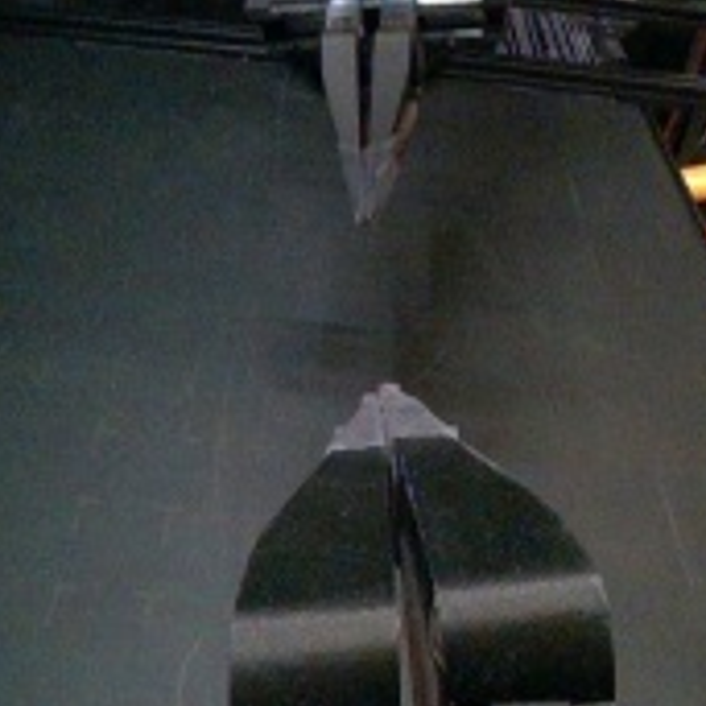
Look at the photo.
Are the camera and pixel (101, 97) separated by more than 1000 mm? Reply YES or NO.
NO
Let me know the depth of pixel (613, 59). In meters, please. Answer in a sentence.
Pixel (613, 59) lies at roughly 0.779 m from the camera.
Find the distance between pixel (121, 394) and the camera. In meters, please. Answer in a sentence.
Pixel (121, 394) is at a depth of 0.408 m.
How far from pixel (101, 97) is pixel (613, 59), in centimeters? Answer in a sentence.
A straight line from pixel (613, 59) to pixel (101, 97) would be 59.1 cm long.
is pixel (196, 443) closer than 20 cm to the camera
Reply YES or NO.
NO
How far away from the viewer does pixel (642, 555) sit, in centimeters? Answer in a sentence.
Pixel (642, 555) is at a depth of 37.9 cm.
